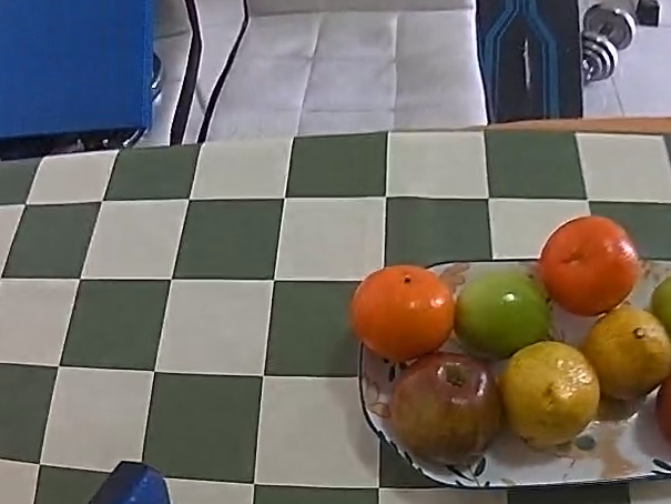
**Question:** To be placed on the red apple at (446,405), does the orange at (405,309) have to go down or up in the frame?
**Answer:** Down

**Question:** which way does the red apple at (446,405) move in the image to get to the green apple at (501,314), up or down?
**Answer:** Up

**Question:** With fingers that open to 0.08 m, is the orange at (405,309) too wide for the gripper to close around it?
**Answer:** No

**Question:** Which horizontal direction should the red apple at (446,405) be moved so that it is in the centre of the image, not off to one side?
**Answer:** Left

**Question:** Is the red apple at (446,405) under 0.1 m across?
**Answer:** Yes

